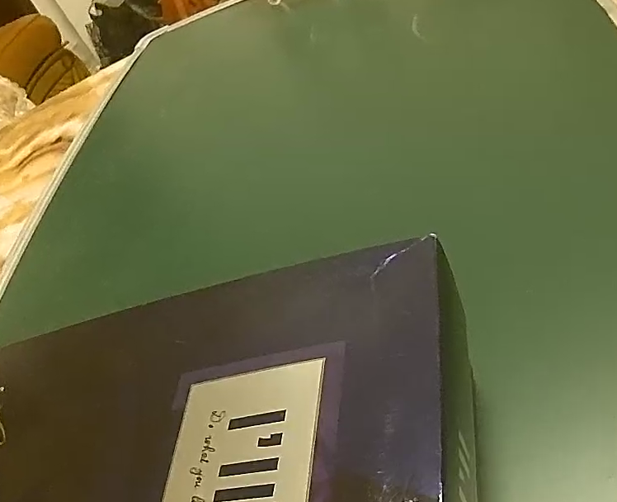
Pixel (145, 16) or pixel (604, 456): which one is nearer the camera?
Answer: Pixel (604, 456)
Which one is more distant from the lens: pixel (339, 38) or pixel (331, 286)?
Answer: Pixel (339, 38)
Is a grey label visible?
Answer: Yep
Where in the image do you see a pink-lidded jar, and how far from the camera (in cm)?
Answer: Not in frame
